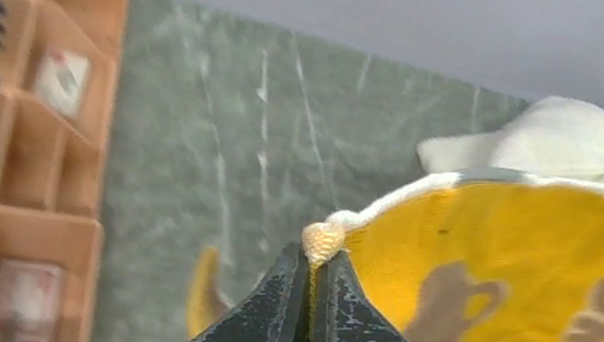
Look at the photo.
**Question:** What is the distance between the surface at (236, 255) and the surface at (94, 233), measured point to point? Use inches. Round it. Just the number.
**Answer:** 6

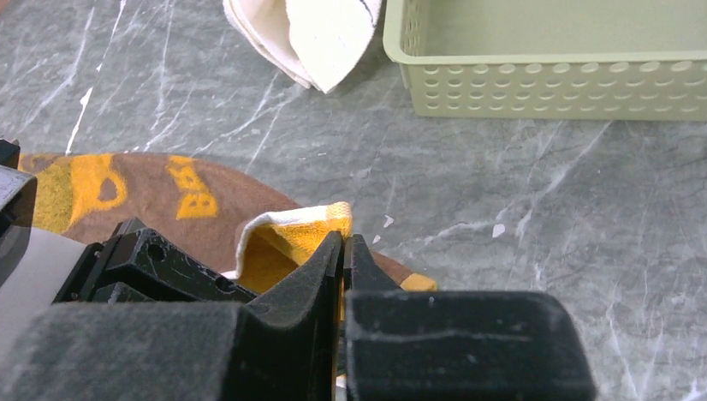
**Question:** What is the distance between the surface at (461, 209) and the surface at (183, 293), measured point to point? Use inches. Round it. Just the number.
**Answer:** 8

